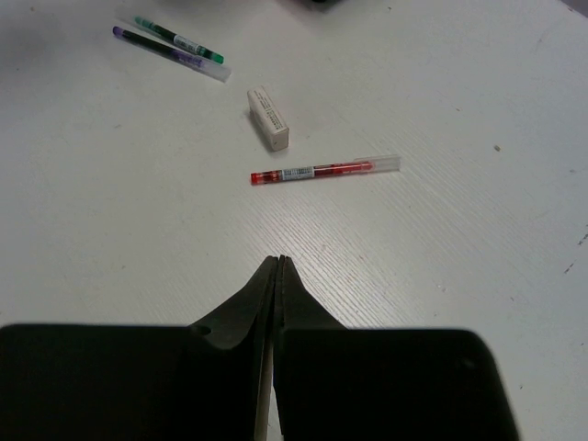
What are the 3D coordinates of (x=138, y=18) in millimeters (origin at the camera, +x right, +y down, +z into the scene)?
(-173, -230, 396)

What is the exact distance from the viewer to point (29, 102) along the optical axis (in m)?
0.361

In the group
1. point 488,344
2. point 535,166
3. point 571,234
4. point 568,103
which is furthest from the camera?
point 568,103

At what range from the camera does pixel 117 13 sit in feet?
1.327

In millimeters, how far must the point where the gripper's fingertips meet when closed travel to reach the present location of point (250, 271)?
161

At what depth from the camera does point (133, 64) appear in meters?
0.380

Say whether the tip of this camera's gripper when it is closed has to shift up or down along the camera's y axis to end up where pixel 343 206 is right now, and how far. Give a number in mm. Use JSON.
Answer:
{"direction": "up", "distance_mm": 34}

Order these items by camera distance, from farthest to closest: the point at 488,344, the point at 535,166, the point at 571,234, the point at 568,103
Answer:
the point at 568,103 > the point at 535,166 > the point at 571,234 > the point at 488,344

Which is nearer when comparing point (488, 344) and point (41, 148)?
point (488, 344)

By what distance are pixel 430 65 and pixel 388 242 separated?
0.211 metres

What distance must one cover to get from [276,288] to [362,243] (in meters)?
0.218

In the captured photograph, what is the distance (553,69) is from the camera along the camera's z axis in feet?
1.277

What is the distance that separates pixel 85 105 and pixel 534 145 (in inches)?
17.81

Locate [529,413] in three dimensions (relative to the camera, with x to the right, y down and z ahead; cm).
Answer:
(18.0, 14.4, 27.2)

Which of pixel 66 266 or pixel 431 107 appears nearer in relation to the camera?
pixel 66 266

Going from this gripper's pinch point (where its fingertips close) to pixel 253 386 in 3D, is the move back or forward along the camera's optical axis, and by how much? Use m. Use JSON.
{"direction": "back", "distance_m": 0.089}

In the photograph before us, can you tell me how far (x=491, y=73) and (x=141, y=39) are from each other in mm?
379

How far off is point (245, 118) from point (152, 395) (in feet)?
1.154

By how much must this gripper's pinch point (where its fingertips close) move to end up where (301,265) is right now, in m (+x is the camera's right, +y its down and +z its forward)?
(0.013, 0.017, 0.159)

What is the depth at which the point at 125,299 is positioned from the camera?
296 mm

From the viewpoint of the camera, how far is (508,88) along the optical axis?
0.378 meters

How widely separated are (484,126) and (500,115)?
0.024 m

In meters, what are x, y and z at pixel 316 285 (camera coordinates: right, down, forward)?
(0.019, 0.050, 0.302)

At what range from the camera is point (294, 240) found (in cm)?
31.6

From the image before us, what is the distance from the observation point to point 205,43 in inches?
15.40

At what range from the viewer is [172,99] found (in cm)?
36.5

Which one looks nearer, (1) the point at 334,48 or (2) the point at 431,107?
(2) the point at 431,107
